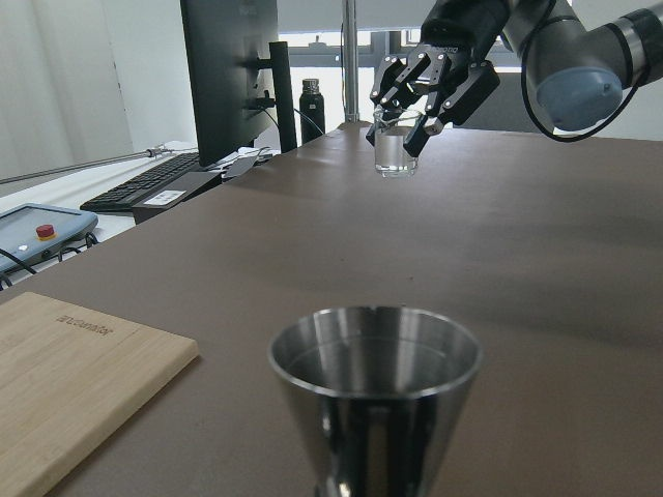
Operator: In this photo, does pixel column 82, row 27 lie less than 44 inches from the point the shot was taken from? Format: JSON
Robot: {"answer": false}
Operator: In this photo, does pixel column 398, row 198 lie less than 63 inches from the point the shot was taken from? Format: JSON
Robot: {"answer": true}
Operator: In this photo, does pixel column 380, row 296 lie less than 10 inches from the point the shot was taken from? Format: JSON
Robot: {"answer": false}
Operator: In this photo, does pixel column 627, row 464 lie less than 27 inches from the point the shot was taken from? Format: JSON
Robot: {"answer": true}
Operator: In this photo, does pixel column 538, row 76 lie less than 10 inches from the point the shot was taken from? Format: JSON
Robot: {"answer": false}
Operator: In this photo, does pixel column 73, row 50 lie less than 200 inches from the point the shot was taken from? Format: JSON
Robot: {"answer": true}
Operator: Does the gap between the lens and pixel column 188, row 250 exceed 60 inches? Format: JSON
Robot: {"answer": false}
